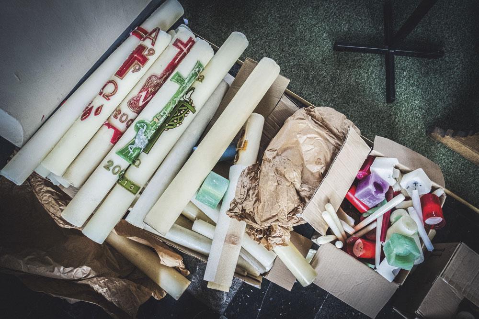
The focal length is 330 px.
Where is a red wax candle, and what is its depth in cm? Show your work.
Pixel: (386, 216)
Edges: (382, 242), (391, 187)
Size in pixels = √((391 − 382)² + (242 − 187)²) = 56 px
True size ≈ 18.5 cm
Depth = focal length × true size / size in pixels = 330 × 18.5 / 56 = 109.0 cm
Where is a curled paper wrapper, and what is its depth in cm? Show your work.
Pixel: (289, 173)
Edges: (249, 235), (332, 108)
Size in pixels = √((332 − 249)² + (235 − 108)²) = 152 px
True size ≈ 45.0 cm
Depth = focal length × true size / size in pixels = 330 × 45.0 / 152 = 97.7 cm
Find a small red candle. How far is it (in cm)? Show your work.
Pixel: (432, 211)
Edges: (427, 193), (437, 228)
Size in pixels = √((437 − 427)² + (228 − 193)²) = 36 px
True size ≈ 12.0 cm
Depth = focal length × true size / size in pixels = 330 × 12.0 / 36 = 110.0 cm
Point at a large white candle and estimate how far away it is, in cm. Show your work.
Pixel: (163, 141)
Edges: (90, 236), (242, 34)
Size in pixels = √((242 − 90)² + (236 − 34)²) = 253 px
True size ≈ 78.6 cm
Depth = focal length × true size / size in pixels = 330 × 78.6 / 253 = 102.5 cm
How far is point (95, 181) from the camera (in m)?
0.940
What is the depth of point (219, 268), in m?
1.012
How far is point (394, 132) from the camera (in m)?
1.447
